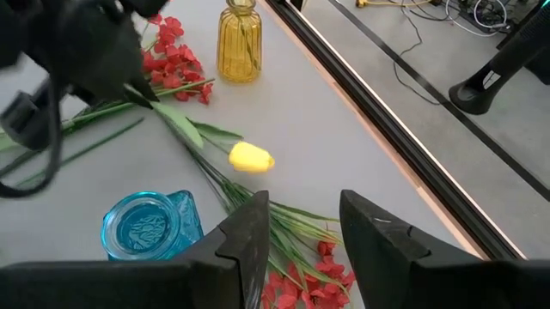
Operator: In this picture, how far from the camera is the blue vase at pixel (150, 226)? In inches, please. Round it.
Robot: 7 inches
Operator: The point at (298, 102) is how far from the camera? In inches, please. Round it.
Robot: 16 inches
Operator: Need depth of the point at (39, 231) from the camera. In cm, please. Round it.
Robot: 28 centimetres
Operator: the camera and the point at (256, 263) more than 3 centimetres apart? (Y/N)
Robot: Y
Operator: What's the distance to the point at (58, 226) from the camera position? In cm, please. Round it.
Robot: 28 centimetres
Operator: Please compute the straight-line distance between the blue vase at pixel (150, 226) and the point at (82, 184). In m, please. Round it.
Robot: 0.19 metres
